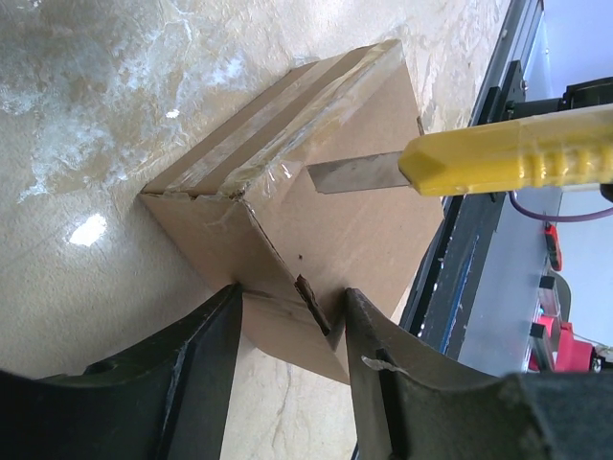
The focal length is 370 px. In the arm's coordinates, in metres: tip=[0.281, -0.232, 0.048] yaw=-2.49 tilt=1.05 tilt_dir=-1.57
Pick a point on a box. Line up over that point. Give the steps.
Box: pixel (239, 205)
Where the gripper would land: (291, 294)
Offset right in the picture ≈ -0.038 m
Offset up in the picture ≈ 0.036 m
Picture right, in the arm's axes = (cos(yaw), sin(yaw)) = (cos(-2.49), sin(-2.49)) = (-0.795, -0.606)
Picture up, in the arm's axes = (-sin(yaw), cos(yaw)) = (0.606, -0.795)
Move = offset right * picture right + offset up * picture up = -0.038 * (-0.795, -0.606) + 0.036 * (0.606, -0.795) = (0.052, -0.006) m
New position = tip + move = (0.281, -0.232) + (0.052, -0.006) = (0.333, -0.238) m
Distance to move = sqrt(0.052^2 + (-0.006)^2) = 0.052 m
Lined up before the move (within 0.02 m)? 0.052 >= 0.02, so no
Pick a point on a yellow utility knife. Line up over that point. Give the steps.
Yellow utility knife: pixel (558, 149)
Where the gripper would land: (291, 294)
Offset right in the picture ≈ -0.011 m (as if seen from straight overhead; perspective puts the point's pixel right of the landing spot)
Offset up in the picture ≈ 0.048 m
Picture right, in the arm's axes = (cos(yaw), sin(yaw)) = (cos(-2.49), sin(-2.49)) = (-0.795, -0.606)
Picture up, in the arm's axes = (-sin(yaw), cos(yaw)) = (0.606, -0.795)
Move = offset right * picture right + offset up * picture up = -0.011 * (-0.795, -0.606) + 0.048 * (0.606, -0.795) = (0.038, -0.031) m
New position = tip + move = (0.281, -0.232) + (0.038, -0.031) = (0.319, -0.263) m
Distance to move = sqrt(0.038^2 + (-0.031)^2) = 0.049 m
Lined up before the move (within 0.02 m)? 0.049 >= 0.02, so no
